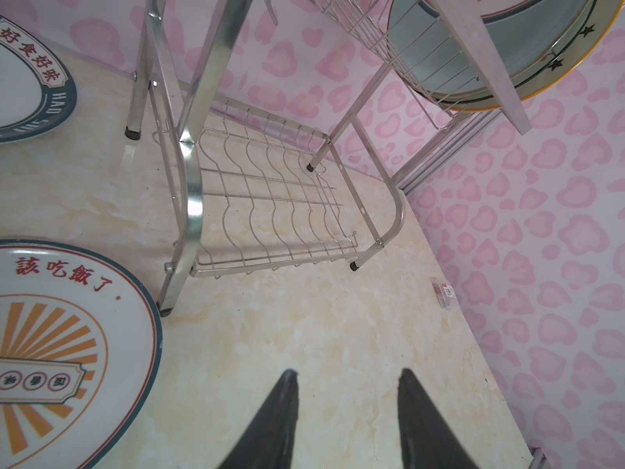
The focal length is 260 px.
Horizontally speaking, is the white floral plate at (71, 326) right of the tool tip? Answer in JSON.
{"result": false}
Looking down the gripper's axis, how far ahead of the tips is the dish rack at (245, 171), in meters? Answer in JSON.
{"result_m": 0.383}
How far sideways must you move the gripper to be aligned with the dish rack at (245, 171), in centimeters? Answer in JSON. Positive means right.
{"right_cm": -16.6}
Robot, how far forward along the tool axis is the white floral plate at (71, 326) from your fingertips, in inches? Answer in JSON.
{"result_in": 4.1}
